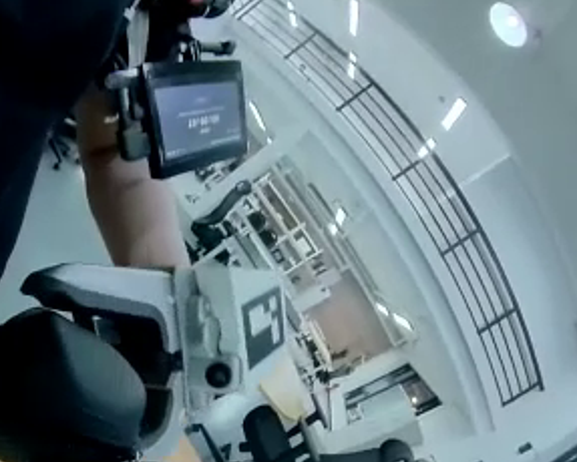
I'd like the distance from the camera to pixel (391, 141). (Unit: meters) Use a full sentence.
Pixel (391, 141) sits 4.62 metres from the camera.
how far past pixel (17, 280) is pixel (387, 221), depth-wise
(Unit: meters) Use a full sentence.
From the camera, pixel (387, 221) is more distant than pixel (17, 280) by 3.16 metres.
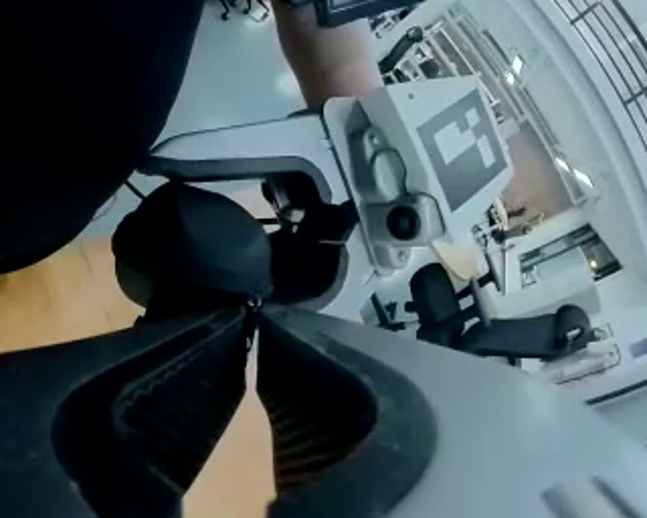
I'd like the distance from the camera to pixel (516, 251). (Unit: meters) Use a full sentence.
Pixel (516, 251) sits 4.90 metres from the camera.
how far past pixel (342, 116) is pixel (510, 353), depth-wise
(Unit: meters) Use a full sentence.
From the camera, pixel (510, 353) is more distant than pixel (342, 116) by 1.28 metres.
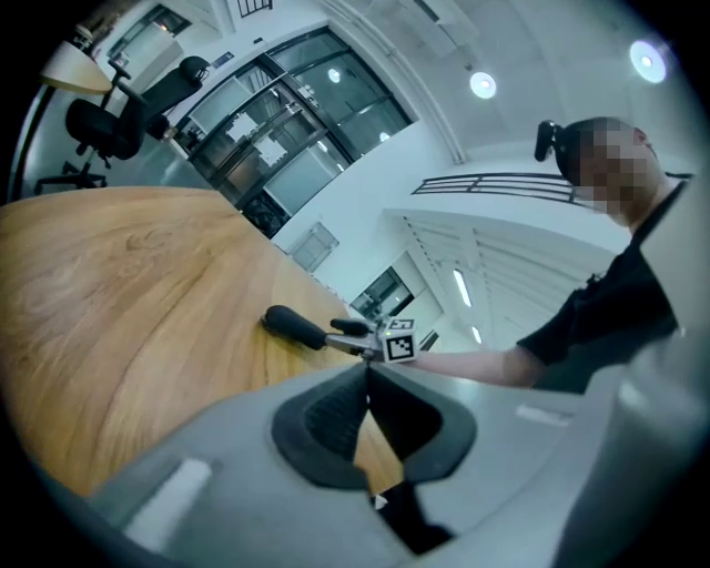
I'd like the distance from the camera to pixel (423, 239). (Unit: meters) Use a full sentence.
Pixel (423, 239) sits 3.41 metres from the camera.
